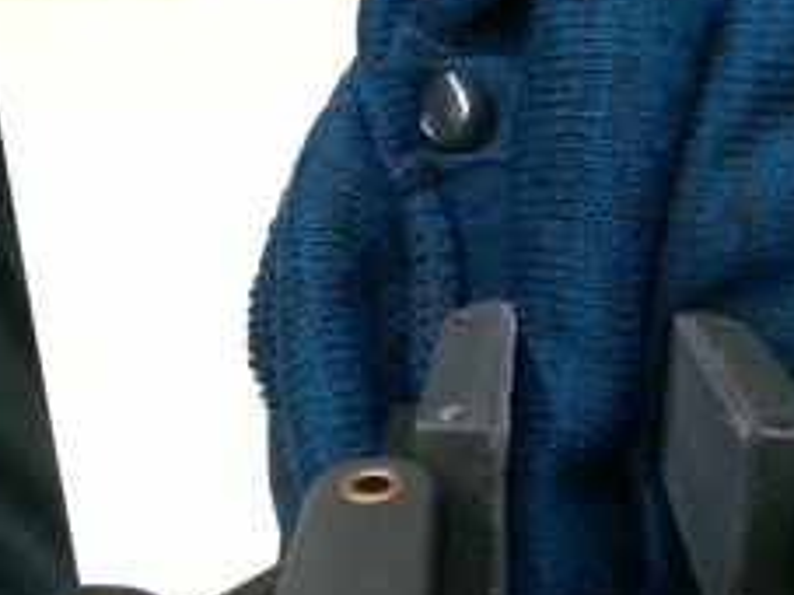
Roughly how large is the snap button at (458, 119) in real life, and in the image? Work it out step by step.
Physical span: about 1.1 cm
Endpoints: (458, 75), (458, 152)
Span in pixels = 152 - 75 = 77 px
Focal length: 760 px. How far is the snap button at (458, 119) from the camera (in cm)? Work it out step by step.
Depth = focal length * physical span / span in pixels = 760 * 1.1 / 77 = 10.9 cm
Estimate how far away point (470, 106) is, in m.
0.110
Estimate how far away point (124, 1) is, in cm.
18.9
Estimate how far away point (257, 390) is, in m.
0.129
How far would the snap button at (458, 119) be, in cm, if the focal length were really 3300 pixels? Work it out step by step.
Depth = focal length * physical span / span in pixels = 3300 * 1.1 / 77 = 47.1 cm
